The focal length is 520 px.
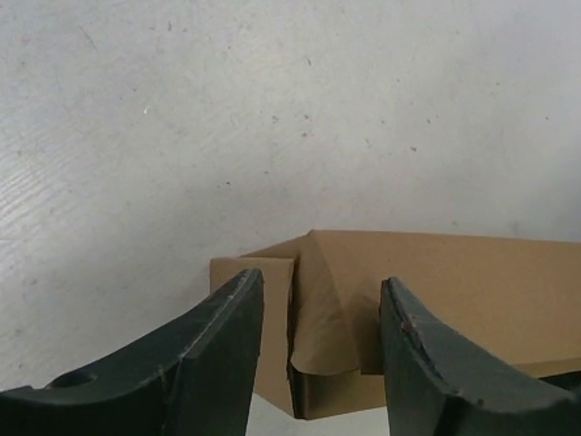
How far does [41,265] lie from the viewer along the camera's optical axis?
0.708 feet

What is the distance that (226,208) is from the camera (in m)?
0.25

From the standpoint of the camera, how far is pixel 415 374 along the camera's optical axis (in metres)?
0.08

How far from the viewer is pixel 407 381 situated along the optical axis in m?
0.08

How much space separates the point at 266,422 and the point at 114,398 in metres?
0.21

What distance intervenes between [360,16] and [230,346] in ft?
0.77

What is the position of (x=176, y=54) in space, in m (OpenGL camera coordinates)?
(-0.052, 0.075, -0.244)

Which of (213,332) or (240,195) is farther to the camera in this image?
(240,195)

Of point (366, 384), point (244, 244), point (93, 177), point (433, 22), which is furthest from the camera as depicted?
point (433, 22)

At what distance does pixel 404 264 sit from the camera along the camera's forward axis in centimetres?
16.5

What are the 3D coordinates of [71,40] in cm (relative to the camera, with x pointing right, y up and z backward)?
(-9.2, 7.5, -22.6)

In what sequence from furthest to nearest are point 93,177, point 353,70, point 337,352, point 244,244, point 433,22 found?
point 433,22 > point 353,70 > point 244,244 > point 93,177 > point 337,352

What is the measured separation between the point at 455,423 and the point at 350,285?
0.10m

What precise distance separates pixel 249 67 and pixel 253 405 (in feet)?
0.54

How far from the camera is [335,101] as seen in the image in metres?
0.28

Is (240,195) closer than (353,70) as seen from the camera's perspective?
Yes

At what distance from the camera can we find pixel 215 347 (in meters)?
0.10

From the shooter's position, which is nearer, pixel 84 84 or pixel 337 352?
pixel 337 352

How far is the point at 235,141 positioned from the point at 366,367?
0.14 m

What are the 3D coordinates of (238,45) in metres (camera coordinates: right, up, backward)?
(-0.025, 0.085, -0.257)

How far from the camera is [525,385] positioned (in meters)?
0.07

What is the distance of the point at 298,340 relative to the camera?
0.504 ft

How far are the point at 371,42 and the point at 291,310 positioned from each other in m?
0.19
